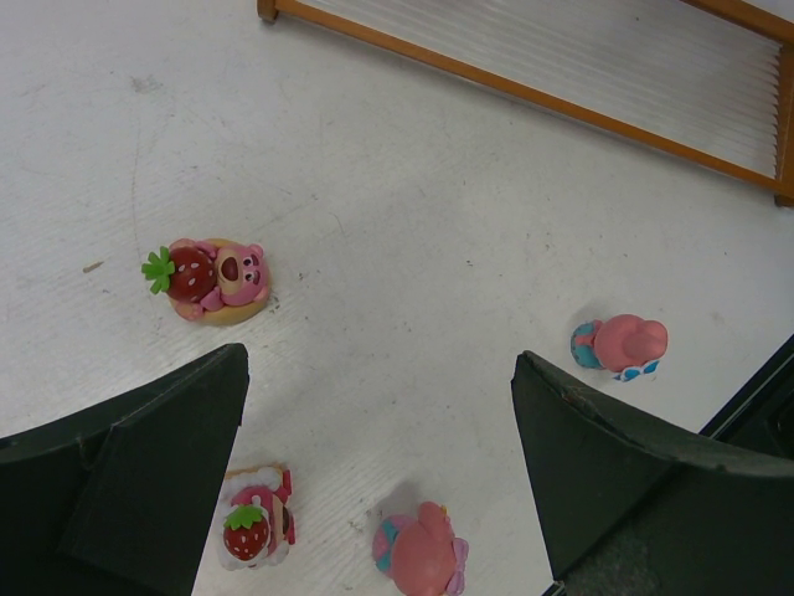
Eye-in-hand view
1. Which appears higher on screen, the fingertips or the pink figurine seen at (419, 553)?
the fingertips
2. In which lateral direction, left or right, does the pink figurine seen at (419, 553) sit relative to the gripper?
right
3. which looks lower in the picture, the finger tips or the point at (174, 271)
the finger tips
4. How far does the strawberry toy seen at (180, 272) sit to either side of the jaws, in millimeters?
111 left
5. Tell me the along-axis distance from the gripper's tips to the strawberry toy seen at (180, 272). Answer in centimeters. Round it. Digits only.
9
